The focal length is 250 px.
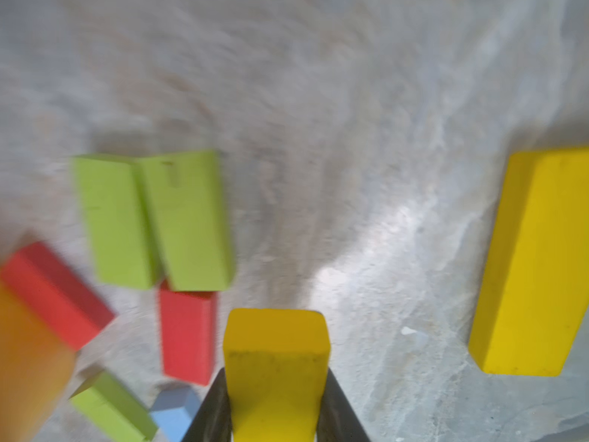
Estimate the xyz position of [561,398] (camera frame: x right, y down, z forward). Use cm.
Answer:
(13.7, 8.6, 13.9)

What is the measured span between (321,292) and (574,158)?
0.332ft

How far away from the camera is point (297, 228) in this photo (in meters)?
0.119

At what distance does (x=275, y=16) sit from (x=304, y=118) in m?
0.034

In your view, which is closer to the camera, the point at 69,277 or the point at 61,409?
the point at 69,277

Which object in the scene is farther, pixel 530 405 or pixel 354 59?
pixel 530 405

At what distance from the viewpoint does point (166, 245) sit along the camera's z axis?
110 millimetres

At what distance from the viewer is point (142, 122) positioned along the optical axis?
0.108 meters

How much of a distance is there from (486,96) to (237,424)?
0.135 m

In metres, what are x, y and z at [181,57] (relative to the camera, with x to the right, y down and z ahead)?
(-0.045, -0.060, 0.098)

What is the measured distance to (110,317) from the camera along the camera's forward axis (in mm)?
145

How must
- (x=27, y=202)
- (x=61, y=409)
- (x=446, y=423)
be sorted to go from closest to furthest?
1. (x=27, y=202)
2. (x=446, y=423)
3. (x=61, y=409)

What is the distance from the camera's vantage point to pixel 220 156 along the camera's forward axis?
110 mm

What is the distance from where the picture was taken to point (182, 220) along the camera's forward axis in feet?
0.346

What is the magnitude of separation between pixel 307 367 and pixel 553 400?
156mm

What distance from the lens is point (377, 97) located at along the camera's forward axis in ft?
0.323

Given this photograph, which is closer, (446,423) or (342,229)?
(342,229)

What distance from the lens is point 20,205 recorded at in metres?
0.127

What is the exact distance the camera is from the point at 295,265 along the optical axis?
126 mm

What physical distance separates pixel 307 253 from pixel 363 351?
6.4cm

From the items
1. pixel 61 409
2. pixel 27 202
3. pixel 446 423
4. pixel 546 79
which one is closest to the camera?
pixel 546 79

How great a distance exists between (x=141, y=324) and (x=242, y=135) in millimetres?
127

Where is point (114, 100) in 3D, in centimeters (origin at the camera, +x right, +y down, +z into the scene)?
(-7.9, -4.9, 10.5)
